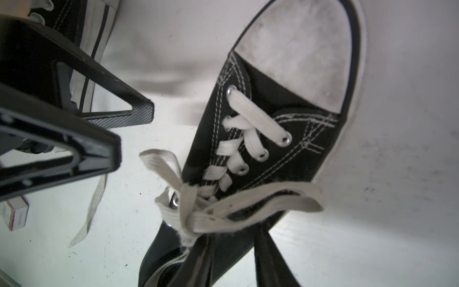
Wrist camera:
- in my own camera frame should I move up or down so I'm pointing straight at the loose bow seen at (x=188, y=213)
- Up, as the camera sees it.
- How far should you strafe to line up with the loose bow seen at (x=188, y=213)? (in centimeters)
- 2.1 centimeters to the left.
